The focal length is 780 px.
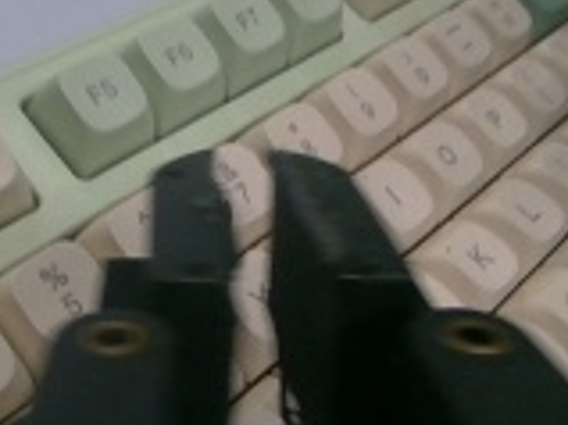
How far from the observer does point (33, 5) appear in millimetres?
195

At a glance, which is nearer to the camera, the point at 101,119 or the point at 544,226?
the point at 101,119

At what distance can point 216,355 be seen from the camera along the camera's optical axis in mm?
78

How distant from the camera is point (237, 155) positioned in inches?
5.29

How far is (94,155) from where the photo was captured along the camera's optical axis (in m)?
0.134

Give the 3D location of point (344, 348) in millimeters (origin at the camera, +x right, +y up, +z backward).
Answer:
(6, -13, -79)

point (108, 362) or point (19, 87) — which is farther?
point (19, 87)

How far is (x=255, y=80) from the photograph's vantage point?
0.161 metres

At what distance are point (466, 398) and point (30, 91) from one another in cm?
10.1

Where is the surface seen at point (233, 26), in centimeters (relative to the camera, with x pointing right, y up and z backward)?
(-1.1, 3.7, -15.5)

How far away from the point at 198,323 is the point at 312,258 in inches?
0.57

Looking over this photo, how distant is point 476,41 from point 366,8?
2.6 centimetres

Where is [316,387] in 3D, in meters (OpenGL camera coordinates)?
(0.003, -0.018, -0.083)

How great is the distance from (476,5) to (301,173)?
0.372 feet

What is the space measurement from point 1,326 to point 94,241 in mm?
20

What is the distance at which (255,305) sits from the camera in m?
0.119

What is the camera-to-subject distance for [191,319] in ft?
0.252

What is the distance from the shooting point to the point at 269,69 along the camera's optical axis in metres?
0.163

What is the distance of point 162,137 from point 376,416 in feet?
0.266

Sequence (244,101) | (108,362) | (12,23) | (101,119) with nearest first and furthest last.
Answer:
(108,362) < (101,119) < (244,101) < (12,23)

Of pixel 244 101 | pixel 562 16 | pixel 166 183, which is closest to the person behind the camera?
pixel 166 183

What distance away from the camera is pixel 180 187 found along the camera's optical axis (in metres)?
0.094
